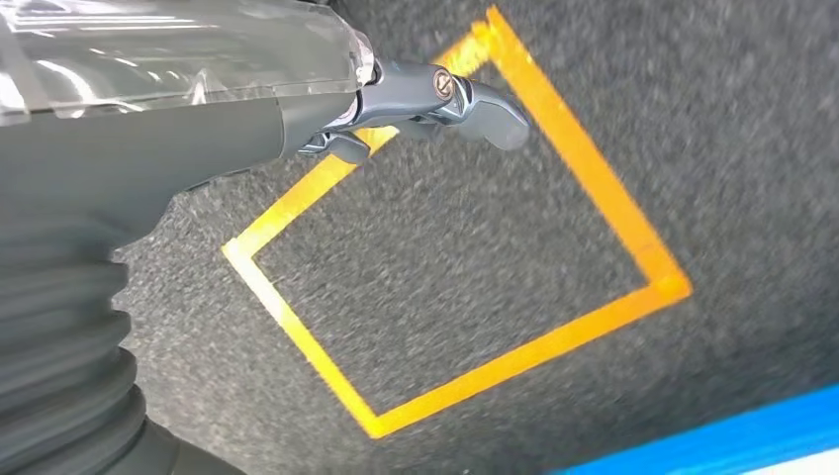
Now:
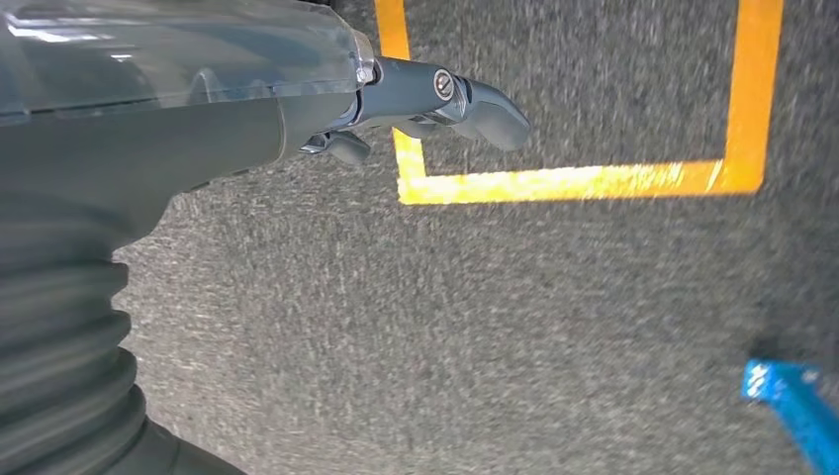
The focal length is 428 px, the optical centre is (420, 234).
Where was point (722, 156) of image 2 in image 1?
hidden
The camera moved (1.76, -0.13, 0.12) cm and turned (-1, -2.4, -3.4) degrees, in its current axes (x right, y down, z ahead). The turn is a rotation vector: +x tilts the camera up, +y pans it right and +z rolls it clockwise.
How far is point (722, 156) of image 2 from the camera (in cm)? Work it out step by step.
In image 1: hidden, so can't triangulate
Estimated depth ≈ 40.6 cm
